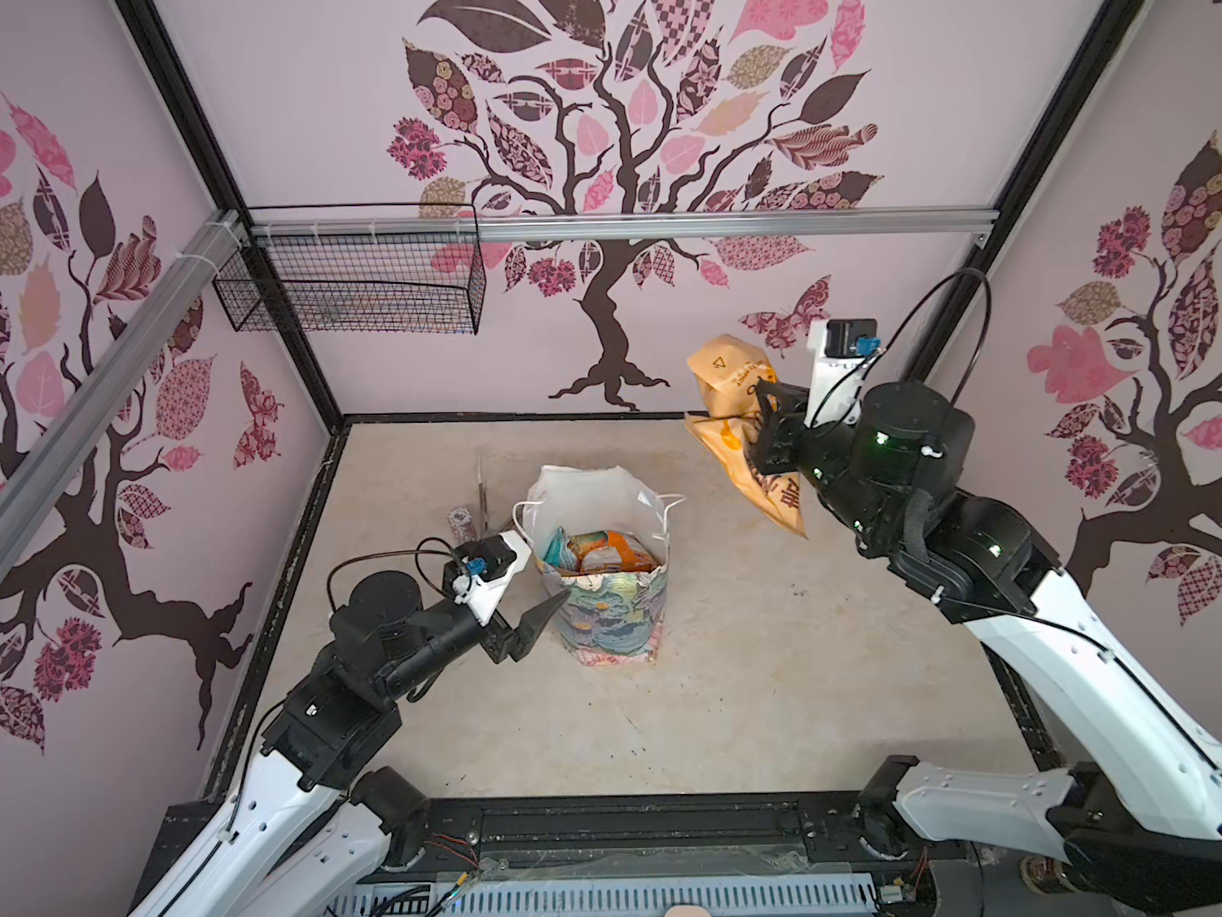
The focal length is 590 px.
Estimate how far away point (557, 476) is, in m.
0.84
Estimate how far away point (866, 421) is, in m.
0.41
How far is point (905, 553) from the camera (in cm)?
42.1
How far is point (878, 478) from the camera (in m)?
0.43
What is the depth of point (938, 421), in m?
0.40
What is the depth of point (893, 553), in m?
0.43
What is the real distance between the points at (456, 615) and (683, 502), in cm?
29.1
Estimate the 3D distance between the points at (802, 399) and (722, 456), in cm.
9.8
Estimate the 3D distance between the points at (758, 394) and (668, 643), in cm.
47.5
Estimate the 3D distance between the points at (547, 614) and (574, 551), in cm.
33.6
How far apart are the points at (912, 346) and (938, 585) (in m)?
0.91
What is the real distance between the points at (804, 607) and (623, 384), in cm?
55.8
